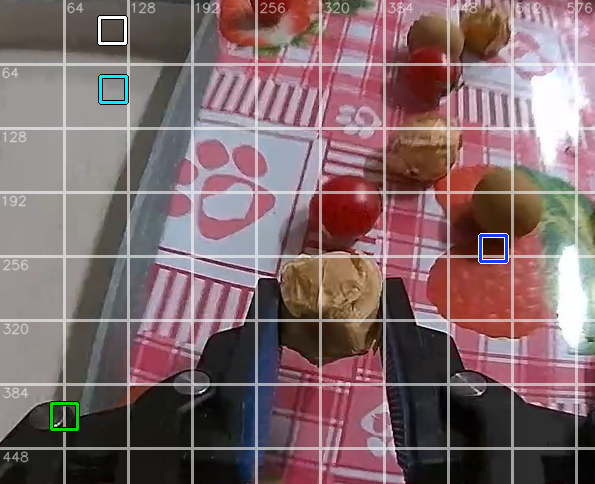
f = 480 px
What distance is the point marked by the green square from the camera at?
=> I'd estimate 74 millimetres.
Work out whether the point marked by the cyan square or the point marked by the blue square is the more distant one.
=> That's the point marked by the cyan square.
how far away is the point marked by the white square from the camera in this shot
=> It's about 204 millimetres away.
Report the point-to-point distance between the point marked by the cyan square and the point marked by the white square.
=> Approximately 33 millimetres.
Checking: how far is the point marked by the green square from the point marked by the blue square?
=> Best guess: 155 millimetres.
